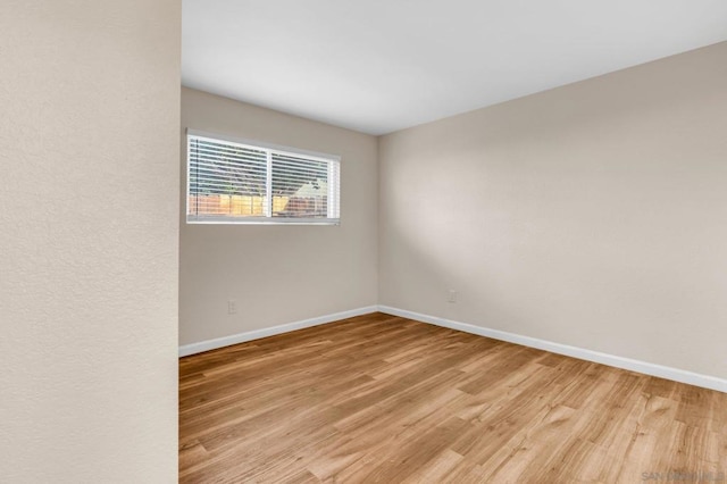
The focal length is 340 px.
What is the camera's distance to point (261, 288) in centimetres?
364

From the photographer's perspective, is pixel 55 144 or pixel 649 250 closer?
pixel 55 144

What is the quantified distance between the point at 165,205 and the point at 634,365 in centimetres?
349

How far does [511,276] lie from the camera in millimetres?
3484

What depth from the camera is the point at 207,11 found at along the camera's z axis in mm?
2047

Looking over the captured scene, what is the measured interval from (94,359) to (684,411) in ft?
10.2

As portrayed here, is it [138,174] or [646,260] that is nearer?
[138,174]

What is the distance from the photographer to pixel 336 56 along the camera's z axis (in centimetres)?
255

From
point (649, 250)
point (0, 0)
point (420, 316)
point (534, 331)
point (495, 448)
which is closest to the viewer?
point (0, 0)

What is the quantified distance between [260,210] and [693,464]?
144 inches

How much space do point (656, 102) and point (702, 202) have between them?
845mm

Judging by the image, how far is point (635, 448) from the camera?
1.78 meters

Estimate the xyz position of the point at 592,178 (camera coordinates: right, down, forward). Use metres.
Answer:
(2.01, -0.55, 2.96)

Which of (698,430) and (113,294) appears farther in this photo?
(698,430)

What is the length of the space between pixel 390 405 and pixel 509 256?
2072 millimetres

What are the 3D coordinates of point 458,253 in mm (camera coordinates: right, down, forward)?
(1103, 139, 3928)

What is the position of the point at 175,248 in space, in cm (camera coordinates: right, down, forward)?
(-64, 2, 114)

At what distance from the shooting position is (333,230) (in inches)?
169

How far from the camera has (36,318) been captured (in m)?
0.93

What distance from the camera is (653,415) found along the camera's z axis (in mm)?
2096

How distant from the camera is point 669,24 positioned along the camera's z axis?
2186mm

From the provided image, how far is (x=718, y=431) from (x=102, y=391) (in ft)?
9.92

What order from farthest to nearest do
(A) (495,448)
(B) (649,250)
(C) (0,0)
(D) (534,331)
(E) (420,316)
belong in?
1. (E) (420,316)
2. (D) (534,331)
3. (B) (649,250)
4. (A) (495,448)
5. (C) (0,0)
